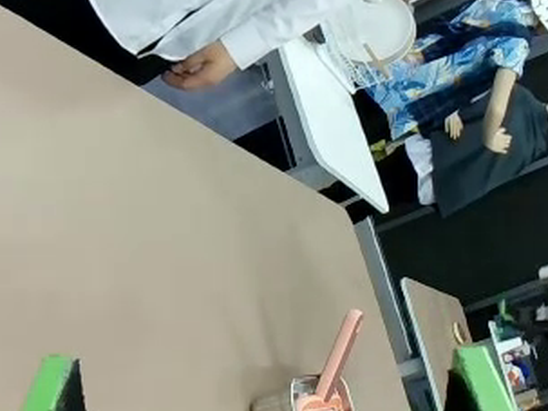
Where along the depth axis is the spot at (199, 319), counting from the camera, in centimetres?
~66.0 cm
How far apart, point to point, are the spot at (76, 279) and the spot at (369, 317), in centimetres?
~80.4 cm
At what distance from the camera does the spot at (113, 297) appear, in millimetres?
~544 mm
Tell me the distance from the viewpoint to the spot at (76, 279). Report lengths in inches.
~20.0 in
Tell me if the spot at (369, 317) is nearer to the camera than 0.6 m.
no
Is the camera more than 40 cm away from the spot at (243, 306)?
yes
